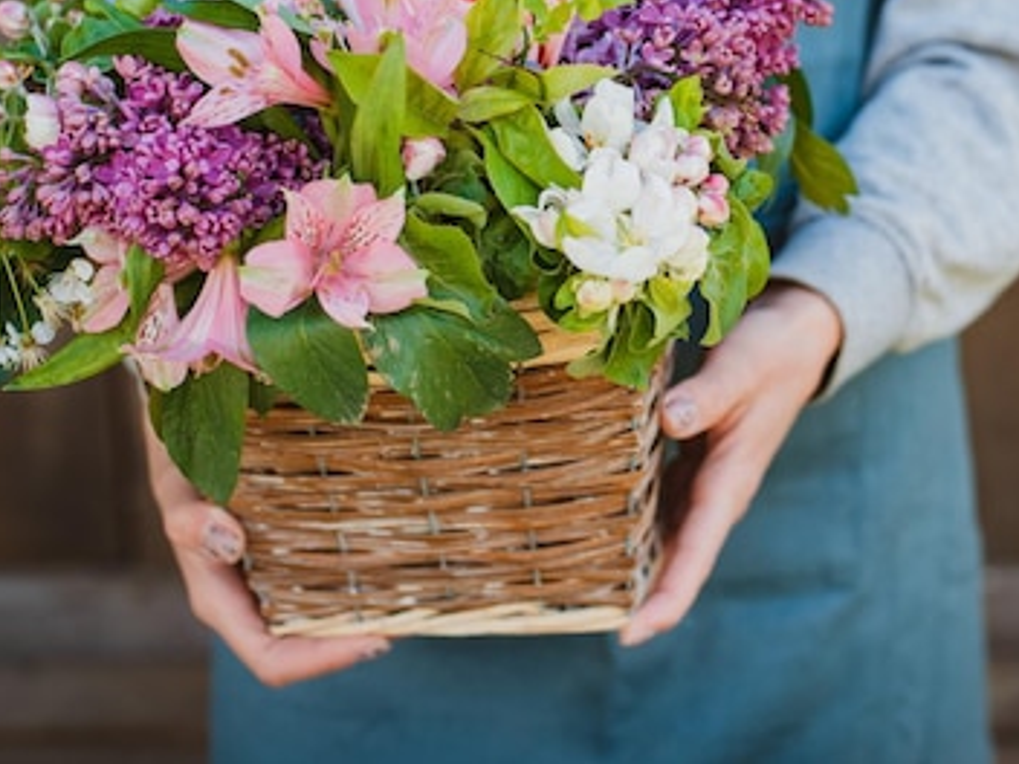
How far is the purple lilac flower seen at [143, 169] from me, looking through this camera? [centimeters]
Answer:
112.7 centimetres
How far off is the wicker basket seen at [455, 513] from whoever took this picture? [centimeters]
Answer:
124.3 centimetres
Compute the depth of the floral arrangement seen at [374, 114] in camera coordinates. [centimeters]
Answer:
112.7 centimetres
How far is the surface at [435, 247] from me, looking through this camera? [centimeters]
Answer:
115.6 centimetres
Tell which is farther away: the surface at [933, 30] or the surface at [56, 305].
Answer:
The surface at [933, 30]
Please report the distance between the lens and the surface at [441, 577]. [centimeters]
Answer:
126.3 centimetres
